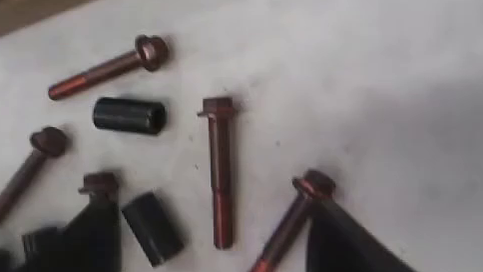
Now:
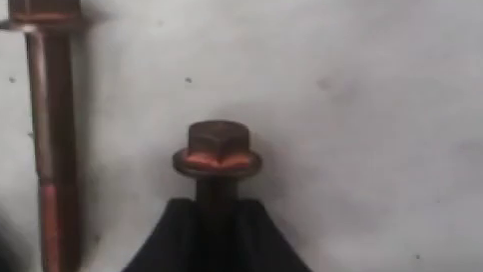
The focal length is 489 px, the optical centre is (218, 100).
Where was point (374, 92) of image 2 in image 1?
[377, 157]
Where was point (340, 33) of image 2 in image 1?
[359, 125]
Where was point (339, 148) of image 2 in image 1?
[358, 187]
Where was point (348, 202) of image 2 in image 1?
[362, 217]
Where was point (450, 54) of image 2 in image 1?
[417, 140]
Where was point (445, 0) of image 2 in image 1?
[414, 112]
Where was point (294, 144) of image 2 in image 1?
[333, 183]
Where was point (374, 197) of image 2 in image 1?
[377, 216]
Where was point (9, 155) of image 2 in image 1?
[185, 177]
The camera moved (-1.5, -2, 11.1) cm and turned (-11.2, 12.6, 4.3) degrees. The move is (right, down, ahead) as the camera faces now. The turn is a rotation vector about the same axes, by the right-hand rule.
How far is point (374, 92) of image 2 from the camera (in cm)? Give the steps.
In image 1: (377, 157)
Lens distortion: small
Without the rotation = (377, 157) rotated by (11.2, -12.6, -4.3) degrees = (264, 53)
Parallax in x = 264 - 374 = -110 px
Pixels from centre = 264 - 218 = 46 px
Depth = (focal length × move right - pixels from centre × move ahead) / parallax = (489 × (-1.5) - 46 × 11.1) / (-110) = (-733.5 - 510.6) / (-110) = -1244.1 / (-110) = 11.3 cm
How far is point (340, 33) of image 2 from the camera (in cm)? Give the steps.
In image 1: (359, 125)
Lens distortion: small
Without the rotation = (359, 125) rotated by (11.2, -12.6, -4.3) degrees = (246, 23)
Parallax in x = 246 - 340 = -94 px
Pixels from centre = 246 - 218 = 28 px
Depth = (focal length × move right - pixels from centre × move ahead) / parallax = (489 × (-1.5) - 28 × 11.1) / (-94) = (-733.5 - 310.8) / (-94) = -1044.3 / (-94) = 11.1 cm
